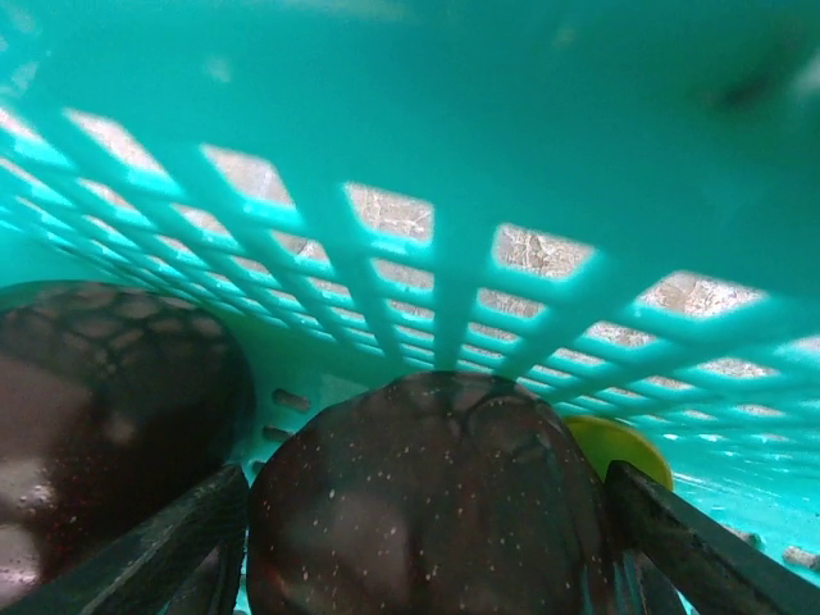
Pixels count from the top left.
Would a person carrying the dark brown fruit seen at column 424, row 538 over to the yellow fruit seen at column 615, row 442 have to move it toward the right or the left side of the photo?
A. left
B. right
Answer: B. right
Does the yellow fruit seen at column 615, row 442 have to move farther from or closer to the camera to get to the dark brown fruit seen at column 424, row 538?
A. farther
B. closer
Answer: B. closer
